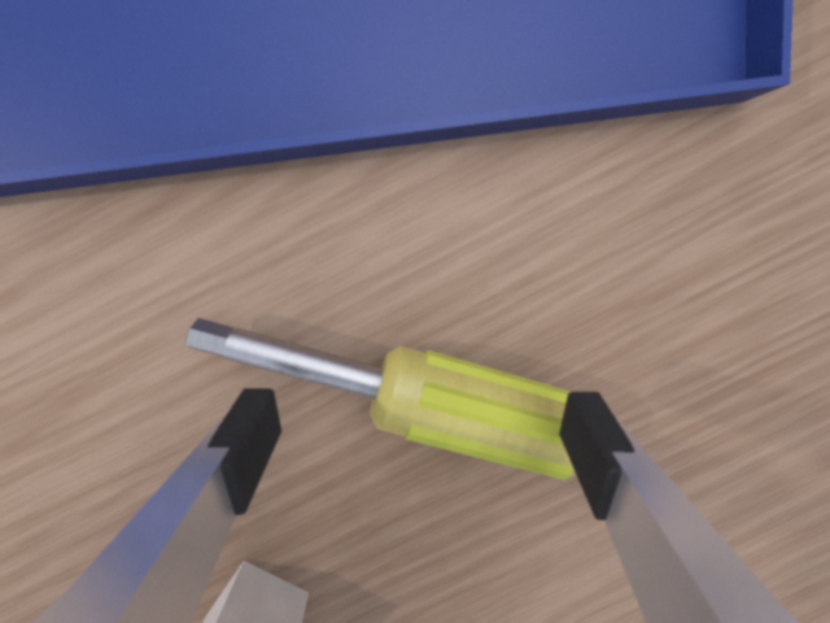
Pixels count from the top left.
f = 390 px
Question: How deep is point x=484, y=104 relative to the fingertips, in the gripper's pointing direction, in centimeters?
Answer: ~4.8 cm.

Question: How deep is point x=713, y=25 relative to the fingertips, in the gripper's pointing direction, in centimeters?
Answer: ~6.0 cm.

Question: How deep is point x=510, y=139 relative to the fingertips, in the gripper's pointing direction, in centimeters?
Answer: ~5.0 cm.

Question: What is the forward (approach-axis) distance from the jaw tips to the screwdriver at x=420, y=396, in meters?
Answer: ~0.006 m.

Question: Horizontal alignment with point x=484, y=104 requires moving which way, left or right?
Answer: Right.

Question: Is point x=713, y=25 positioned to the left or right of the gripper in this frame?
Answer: Right.

